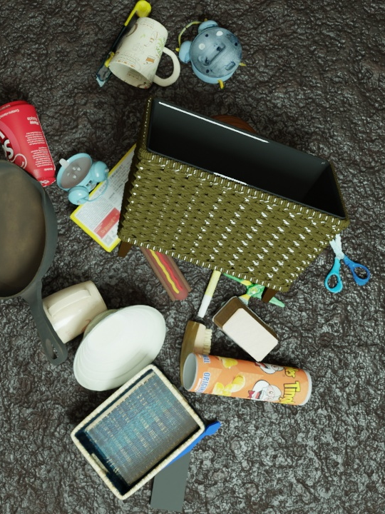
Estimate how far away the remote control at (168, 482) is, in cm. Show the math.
Edge pixels: (186, 453), (176, 511)
True span parallel to the image plane ~ 10.3 cm
Span in pixels = sqrt((186 - 176)**2 + (511 - 453)**2) = 59 px
Focal length ~ 650 px
Distance from the camera = focal length * true span / span in pixels = 650 * 10.3 / 59 = 113.5 cm
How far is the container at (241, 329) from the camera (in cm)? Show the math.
Edge pixels: (222, 306), (270, 351)
True span parallel to the image plane ~ 11.4 cm
Span in pixels = sqrt((270 - 222)**2 + (351 - 306)**2) = 66 px
Distance from the camera = focal length * true span / span in pixels = 650 * 11.4 / 66 = 112.3 cm
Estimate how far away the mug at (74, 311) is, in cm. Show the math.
Edge pixels: (50, 323), (101, 296)
True span parallel to the image plane ~ 9.7 cm
Span in pixels = sqrt((101 - 50)**2 + (323 - 296)**2) = 58 px
Distance from the camera = focal length * true span / span in pixels = 650 * 9.7 / 58 = 108.7 cm
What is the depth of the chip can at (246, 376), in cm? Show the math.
Edge pixels: (183, 371), (311, 388)
True span parallel to the image plane ~ 21.8 cm
Span in pixels = sqrt((311 - 183)**2 + (388 - 371)**2) = 129 px
Distance from the camera = focal length * true span / span in pixels = 650 * 21.8 / 129 = 109.8 cm
